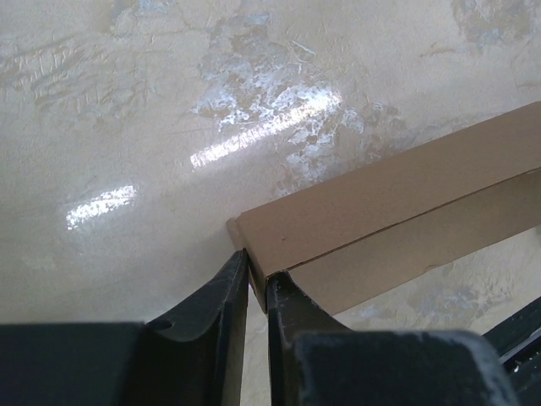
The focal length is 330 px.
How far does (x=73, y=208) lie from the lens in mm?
217

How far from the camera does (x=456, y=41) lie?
27.0 centimetres

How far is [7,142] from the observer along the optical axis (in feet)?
0.69

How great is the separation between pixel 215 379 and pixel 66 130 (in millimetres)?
211

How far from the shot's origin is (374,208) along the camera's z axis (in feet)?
0.39

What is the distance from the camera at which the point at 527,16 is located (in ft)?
0.93

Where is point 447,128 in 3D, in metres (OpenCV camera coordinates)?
(0.142, -0.064, 0.270)

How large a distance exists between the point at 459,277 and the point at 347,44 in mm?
211

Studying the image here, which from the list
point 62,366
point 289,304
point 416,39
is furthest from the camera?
point 416,39

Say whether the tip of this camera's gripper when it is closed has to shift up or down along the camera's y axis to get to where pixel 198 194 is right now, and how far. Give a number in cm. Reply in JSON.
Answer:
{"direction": "up", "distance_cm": 3.3}

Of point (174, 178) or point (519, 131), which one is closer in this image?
point (519, 131)

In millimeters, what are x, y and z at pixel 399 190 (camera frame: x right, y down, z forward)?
(48, -6, 127)

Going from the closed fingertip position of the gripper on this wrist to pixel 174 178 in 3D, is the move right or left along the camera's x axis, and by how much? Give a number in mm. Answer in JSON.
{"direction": "left", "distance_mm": 63}

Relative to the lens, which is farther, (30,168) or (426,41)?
(426,41)

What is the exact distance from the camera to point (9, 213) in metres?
0.21

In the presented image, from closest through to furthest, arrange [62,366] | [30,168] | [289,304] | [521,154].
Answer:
[62,366] < [289,304] < [521,154] < [30,168]

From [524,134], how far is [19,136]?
28.9cm

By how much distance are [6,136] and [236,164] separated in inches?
5.82

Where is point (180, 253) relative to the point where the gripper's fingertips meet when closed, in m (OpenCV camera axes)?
(-0.059, 0.009, 0.083)

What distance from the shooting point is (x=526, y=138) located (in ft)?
0.50

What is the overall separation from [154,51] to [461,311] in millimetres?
314

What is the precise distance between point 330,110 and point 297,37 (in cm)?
5.9

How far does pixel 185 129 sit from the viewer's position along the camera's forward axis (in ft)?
0.76

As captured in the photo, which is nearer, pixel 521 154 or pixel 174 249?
pixel 521 154

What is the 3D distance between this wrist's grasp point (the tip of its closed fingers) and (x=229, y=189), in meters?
0.10

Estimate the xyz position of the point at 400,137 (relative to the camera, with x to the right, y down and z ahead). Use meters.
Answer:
(0.099, -0.054, 0.262)

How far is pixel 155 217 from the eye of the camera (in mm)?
227
